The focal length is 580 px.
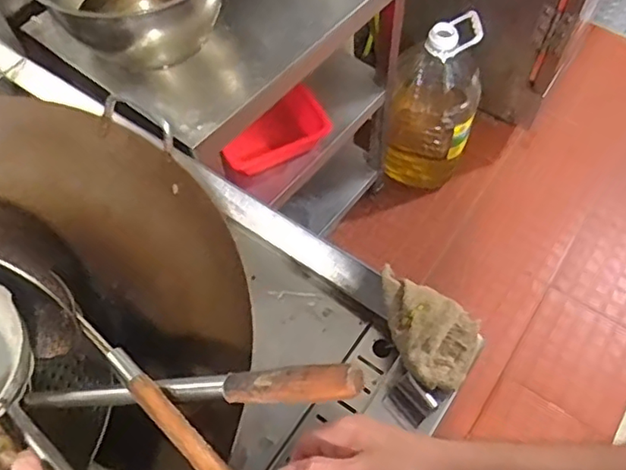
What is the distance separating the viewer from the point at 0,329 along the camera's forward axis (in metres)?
0.674

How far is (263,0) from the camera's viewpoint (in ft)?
3.617

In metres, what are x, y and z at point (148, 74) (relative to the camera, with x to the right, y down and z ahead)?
(-0.268, -0.263, 0.968)

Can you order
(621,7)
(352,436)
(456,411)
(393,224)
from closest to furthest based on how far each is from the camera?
(352,436) → (456,411) → (393,224) → (621,7)

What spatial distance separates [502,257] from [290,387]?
59.76 inches

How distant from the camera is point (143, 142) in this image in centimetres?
65.8

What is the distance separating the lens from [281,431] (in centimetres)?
69.8

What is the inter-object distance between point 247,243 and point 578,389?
1.195 m

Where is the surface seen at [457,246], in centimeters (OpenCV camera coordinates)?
(47.8, 3.8, 186.9)

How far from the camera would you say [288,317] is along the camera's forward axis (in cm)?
79.2

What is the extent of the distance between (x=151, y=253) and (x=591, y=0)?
195.7 cm

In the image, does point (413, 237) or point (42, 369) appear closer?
point (42, 369)

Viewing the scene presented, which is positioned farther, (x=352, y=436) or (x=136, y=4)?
(x=136, y=4)

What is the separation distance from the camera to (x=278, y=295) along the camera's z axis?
2.585 ft

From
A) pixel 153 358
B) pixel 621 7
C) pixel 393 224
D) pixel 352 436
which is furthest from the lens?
pixel 621 7

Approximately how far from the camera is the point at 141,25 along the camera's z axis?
851 mm

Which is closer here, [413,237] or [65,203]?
[65,203]

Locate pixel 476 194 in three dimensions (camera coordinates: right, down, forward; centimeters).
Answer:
(52.2, -12.8, 181.0)

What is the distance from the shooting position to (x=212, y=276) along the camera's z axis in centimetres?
62.4

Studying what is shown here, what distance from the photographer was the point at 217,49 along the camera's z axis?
3.376ft

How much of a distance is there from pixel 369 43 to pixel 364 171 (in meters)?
0.474

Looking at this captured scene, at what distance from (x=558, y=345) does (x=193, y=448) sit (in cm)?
137.1

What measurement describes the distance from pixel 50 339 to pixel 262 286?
266mm
